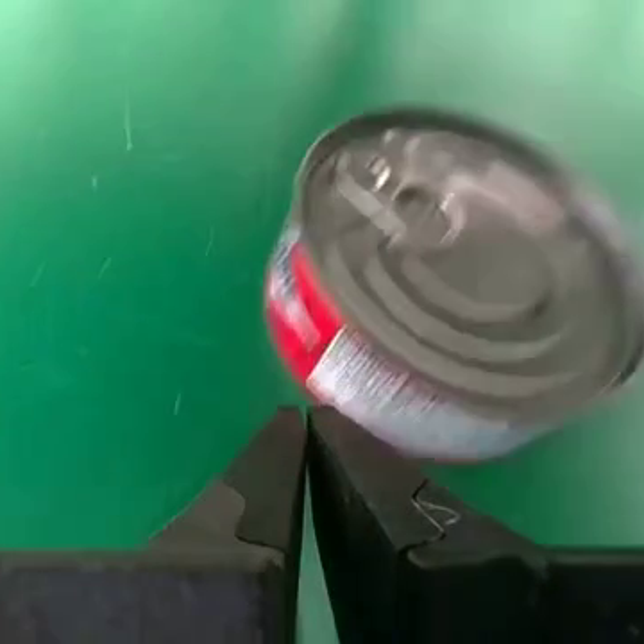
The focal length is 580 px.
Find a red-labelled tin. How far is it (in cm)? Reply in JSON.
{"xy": [453, 285], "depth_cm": 15.1}
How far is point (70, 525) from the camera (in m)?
0.11
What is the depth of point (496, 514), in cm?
13.2
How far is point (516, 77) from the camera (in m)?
0.23
